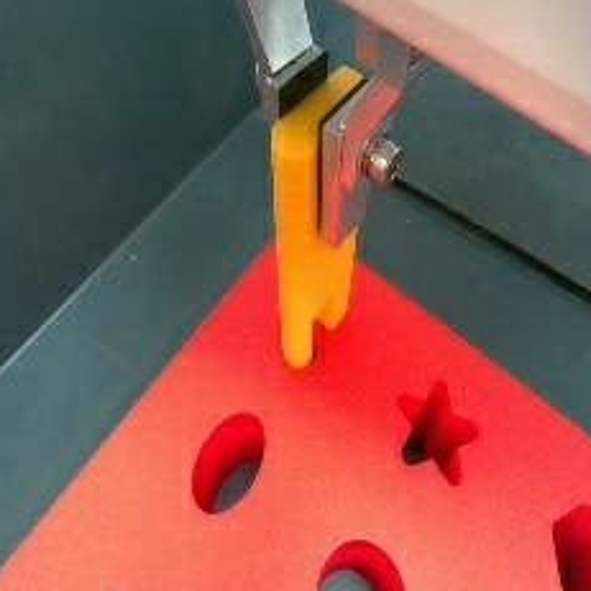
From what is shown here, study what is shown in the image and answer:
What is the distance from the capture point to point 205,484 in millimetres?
187

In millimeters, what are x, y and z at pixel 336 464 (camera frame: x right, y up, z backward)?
(17, -54, -171)

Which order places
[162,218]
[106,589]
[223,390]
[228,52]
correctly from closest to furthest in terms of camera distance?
[106,589] → [223,390] → [162,218] → [228,52]

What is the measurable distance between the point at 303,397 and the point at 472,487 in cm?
7.7

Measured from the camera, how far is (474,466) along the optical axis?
0.171m

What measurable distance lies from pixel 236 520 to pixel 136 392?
0.371 feet

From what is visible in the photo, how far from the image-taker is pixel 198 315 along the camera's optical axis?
271 millimetres

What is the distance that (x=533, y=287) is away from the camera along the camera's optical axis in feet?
0.937

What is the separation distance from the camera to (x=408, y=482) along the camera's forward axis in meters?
0.168

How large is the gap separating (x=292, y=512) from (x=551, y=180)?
0.252 meters

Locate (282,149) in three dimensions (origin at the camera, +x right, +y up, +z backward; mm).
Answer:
(-4, 34, -123)

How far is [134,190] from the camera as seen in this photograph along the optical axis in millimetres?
298

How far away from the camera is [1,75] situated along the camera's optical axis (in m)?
0.215

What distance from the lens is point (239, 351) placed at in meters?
0.197

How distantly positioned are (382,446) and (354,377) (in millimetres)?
27

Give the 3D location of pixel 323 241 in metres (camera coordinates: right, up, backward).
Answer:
(0.011, 0.015, -0.151)

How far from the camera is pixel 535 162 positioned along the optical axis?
0.282m

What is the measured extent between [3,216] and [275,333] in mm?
172

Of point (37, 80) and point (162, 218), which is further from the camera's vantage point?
point (162, 218)

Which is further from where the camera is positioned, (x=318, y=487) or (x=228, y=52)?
(x=228, y=52)

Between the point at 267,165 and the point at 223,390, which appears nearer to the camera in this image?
the point at 223,390

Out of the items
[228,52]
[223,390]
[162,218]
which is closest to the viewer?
[223,390]
